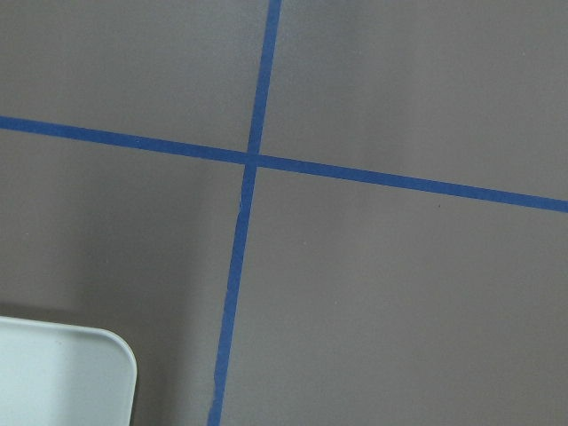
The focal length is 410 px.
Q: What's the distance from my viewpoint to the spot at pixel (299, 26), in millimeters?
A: Roughly 346mm from the viewpoint.
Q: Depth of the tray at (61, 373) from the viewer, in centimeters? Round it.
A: Maybe 32cm.
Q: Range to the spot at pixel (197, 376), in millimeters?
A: Maybe 330mm.
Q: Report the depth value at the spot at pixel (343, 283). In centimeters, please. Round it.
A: Its depth is about 34cm.
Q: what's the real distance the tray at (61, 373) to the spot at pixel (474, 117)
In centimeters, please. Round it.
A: About 40cm apart.
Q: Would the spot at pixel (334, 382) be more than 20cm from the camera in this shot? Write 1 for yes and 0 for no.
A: 1
